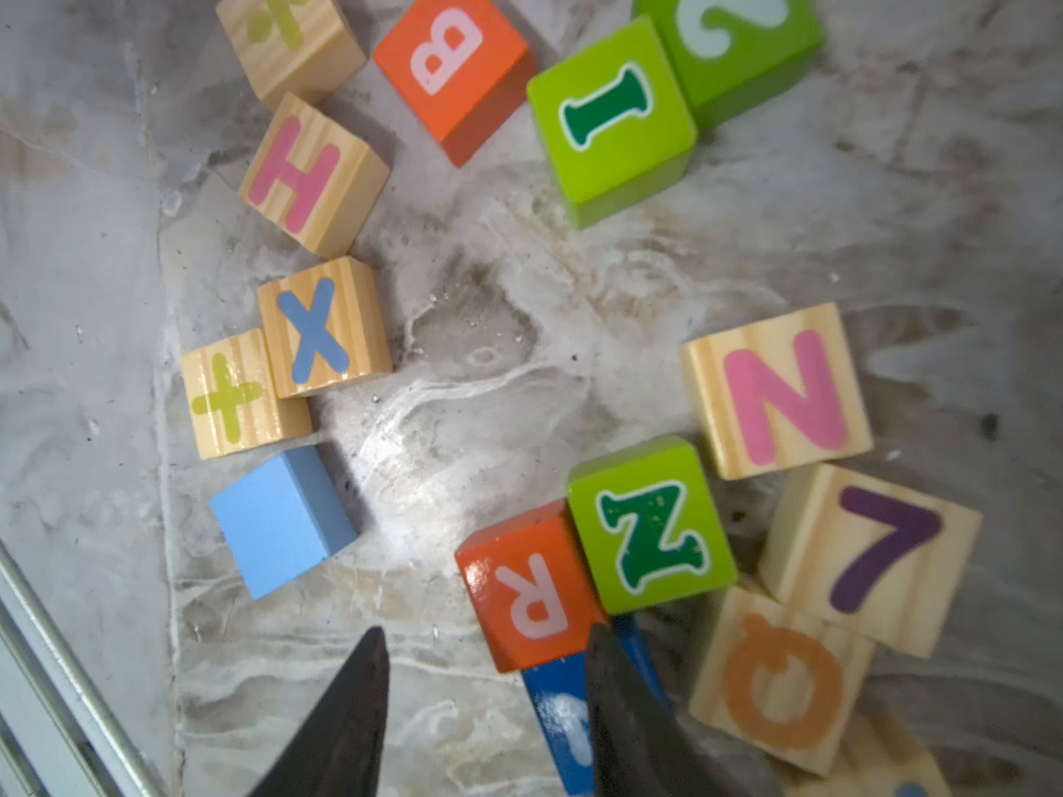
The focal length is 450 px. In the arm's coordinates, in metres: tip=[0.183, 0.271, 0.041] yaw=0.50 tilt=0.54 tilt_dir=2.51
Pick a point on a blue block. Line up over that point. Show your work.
Blue block: pixel (282, 513)
Spot straight below the gripper: (503, 621)
Error right in the picture ≈ -0.062 m
Error up in the picture ≈ 0.020 m
Picture right, in the arm's axes = (cos(yaw), sin(yaw)) = (cos(0.50), sin(0.50)) = (0.878, 0.479)
Picture up, in the arm's axes = (-sin(yaw), cos(yaw)) = (-0.479, 0.878)
Move = error right · picture right + error up · picture up = -0.062 · (0.878, 0.479) + 0.020 · (-0.479, 0.878) = (-0.064, -0.012) m
Target = tip + move = (0.183, 0.271) + (-0.064, -0.012) = (0.119, 0.259) m
Distance to move = √((-0.064)² + (-0.012)²) = 0.065 m
Lined up already (within 0.02 m)? 0.065 ≥ 0.02, so no
